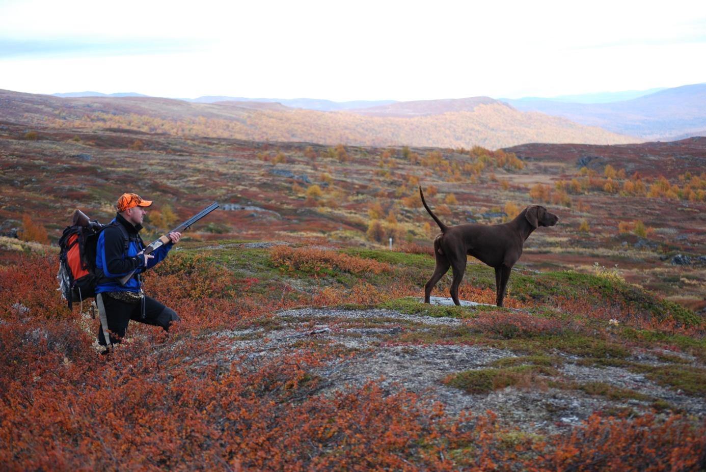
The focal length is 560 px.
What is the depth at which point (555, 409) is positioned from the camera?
197 inches

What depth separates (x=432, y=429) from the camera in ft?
15.5

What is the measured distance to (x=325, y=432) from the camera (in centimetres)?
491

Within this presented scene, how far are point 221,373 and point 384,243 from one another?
30.0m

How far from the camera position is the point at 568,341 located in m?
7.42

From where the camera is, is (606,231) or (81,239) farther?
(606,231)

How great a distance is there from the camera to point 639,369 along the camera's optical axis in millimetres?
6043

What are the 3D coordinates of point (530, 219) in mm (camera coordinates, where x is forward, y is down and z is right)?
(11148, -324, 3518)

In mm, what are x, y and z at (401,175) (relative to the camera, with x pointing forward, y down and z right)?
(73312, -7923, 6292)

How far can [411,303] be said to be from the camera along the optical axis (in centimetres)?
1052

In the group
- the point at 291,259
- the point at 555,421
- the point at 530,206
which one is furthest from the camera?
the point at 291,259

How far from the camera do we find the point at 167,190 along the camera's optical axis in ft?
159

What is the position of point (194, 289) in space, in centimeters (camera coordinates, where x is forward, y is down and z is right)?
(1302, 124, -367)

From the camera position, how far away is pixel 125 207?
6.76 m

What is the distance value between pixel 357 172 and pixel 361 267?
194 feet

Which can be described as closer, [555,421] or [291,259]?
[555,421]

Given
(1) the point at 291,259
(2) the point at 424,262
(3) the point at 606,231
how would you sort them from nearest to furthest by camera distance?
(1) the point at 291,259 < (2) the point at 424,262 < (3) the point at 606,231

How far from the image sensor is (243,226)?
3791 centimetres

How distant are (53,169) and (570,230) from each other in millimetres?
45860

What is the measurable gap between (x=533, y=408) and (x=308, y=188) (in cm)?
5158

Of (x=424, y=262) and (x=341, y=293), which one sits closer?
(x=341, y=293)

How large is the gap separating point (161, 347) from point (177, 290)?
16.4ft

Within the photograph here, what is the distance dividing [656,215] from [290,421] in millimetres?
57905
